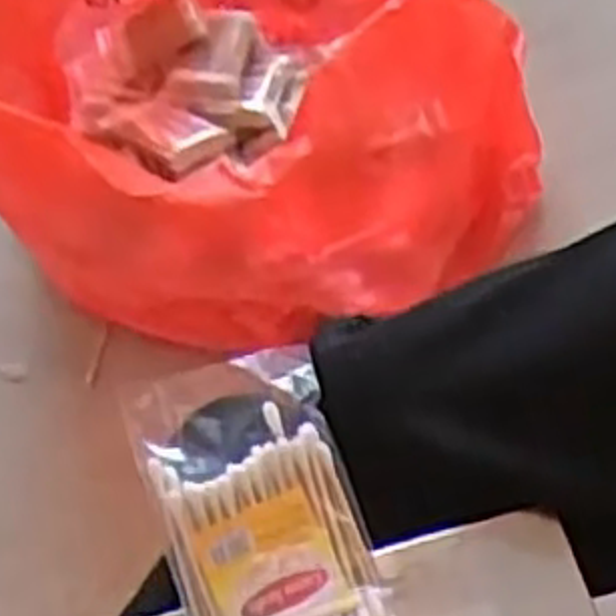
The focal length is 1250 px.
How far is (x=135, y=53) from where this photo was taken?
1.074m

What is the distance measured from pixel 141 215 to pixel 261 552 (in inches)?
20.35

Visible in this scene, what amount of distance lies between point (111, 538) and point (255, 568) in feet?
1.763

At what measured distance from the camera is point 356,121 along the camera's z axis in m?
0.913

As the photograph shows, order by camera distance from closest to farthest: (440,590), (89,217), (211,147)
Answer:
(440,590) < (89,217) < (211,147)

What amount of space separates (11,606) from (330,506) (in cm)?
57.2

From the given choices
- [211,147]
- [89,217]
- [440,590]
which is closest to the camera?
[440,590]

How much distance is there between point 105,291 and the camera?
94.1 cm

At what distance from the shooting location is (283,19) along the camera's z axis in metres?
1.107

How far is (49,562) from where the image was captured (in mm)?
910

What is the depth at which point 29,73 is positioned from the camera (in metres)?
0.980

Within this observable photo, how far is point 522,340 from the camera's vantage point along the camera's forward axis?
16.93 inches

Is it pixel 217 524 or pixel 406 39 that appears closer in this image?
pixel 217 524

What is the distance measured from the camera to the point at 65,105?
101.6 centimetres

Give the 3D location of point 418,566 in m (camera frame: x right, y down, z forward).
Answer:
(0.036, 0.084, 0.401)

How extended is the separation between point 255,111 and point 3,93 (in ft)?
0.612

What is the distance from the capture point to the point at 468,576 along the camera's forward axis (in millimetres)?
397

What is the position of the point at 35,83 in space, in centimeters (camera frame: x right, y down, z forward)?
(-20.2, -16.6, 98.7)

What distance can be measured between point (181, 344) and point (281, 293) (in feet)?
0.296

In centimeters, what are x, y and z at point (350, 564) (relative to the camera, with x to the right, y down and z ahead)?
(1.3, 8.2, 39.4)

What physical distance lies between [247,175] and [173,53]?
0.192 meters

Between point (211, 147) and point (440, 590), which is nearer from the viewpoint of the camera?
point (440, 590)
